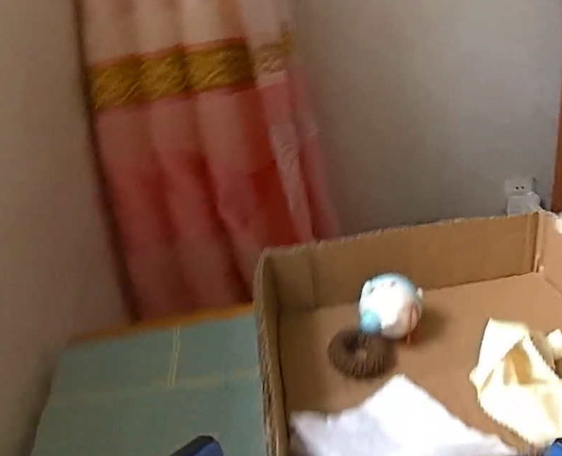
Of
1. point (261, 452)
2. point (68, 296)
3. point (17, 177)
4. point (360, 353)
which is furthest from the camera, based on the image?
point (68, 296)

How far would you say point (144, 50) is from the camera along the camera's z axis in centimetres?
67.8

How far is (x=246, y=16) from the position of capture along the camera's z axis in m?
0.698

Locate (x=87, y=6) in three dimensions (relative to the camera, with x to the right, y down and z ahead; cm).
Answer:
(-27.4, -31.0, 65.5)

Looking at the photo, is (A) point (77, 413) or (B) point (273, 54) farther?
(B) point (273, 54)

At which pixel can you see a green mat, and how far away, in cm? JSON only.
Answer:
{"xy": [142, 381], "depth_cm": 40.6}

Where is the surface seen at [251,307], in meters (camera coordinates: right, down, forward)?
(-0.028, 0.071, 0.477)

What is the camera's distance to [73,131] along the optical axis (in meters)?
0.642

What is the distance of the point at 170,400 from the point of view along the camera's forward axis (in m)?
0.383

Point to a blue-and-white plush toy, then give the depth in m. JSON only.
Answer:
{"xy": [389, 304], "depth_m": 0.366}

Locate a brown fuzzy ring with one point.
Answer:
(361, 353)

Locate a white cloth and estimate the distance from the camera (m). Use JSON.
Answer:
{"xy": [384, 438], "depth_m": 0.280}

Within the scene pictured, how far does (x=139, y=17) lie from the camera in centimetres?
66.4

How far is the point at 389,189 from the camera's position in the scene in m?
1.224

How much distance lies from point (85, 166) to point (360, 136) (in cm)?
66.5

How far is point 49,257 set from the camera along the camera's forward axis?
0.521m

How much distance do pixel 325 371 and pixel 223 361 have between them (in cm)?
9.1

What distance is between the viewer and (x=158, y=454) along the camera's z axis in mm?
333

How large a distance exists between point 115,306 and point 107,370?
1.015 feet

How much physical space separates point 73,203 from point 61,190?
33mm

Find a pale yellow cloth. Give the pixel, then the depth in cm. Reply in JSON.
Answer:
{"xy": [527, 385], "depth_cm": 27.5}

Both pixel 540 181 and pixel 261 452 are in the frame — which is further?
pixel 540 181
